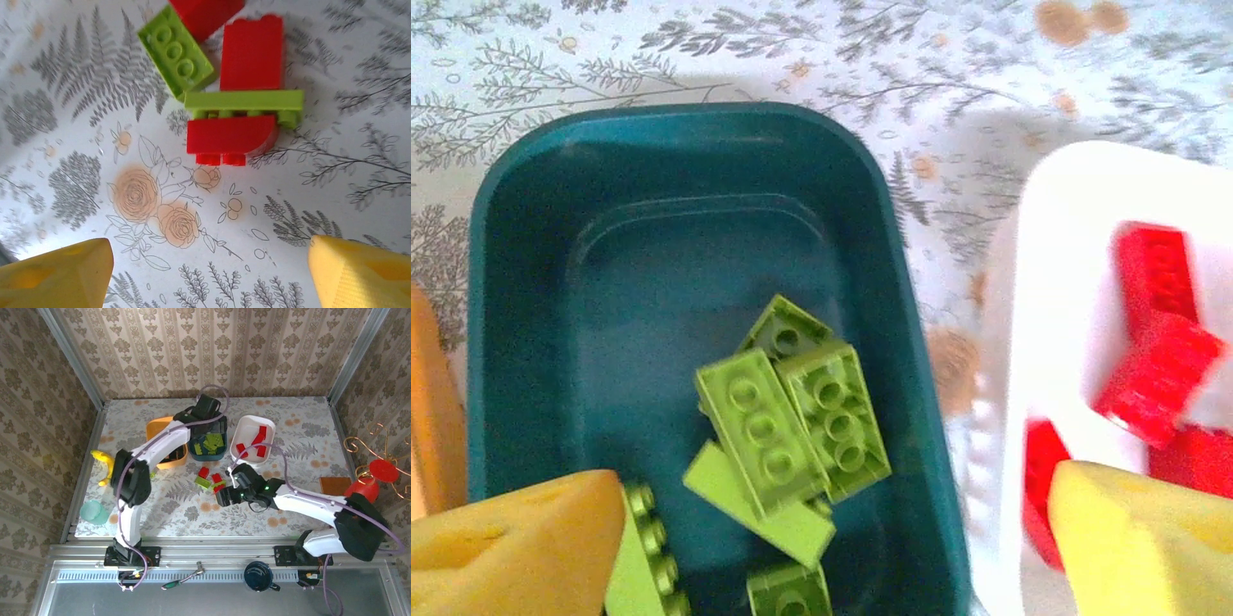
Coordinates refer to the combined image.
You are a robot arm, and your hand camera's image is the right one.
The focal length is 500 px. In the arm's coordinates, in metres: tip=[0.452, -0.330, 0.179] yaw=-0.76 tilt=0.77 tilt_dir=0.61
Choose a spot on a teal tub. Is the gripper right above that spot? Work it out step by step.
Teal tub: pixel (490, 270)
Where the gripper would land: (781, 477)
Error right in the picture ≈ -0.111 m
Error up in the picture ≈ 0.074 m
Picture right, in the arm's axes = (cos(yaw), sin(yaw)) = (cos(-0.76), sin(-0.76)) = (0.725, -0.689)
Picture up, in the arm's axes = (-sin(yaw), cos(yaw)) = (0.689, 0.725)
Move = error right × picture right + error up × picture up = -0.111 × (0.725, -0.689) + 0.074 × (0.689, 0.725) = (-0.029, 0.130) m
New position = tip + move = (0.452, -0.330) + (-0.029, 0.130) = (0.423, -0.200) m
Distance to move = √((-0.029)² + 0.130²) = 0.133 m
Lined up (within 0.02 m)? 0.133 ≥ 0.02, so no
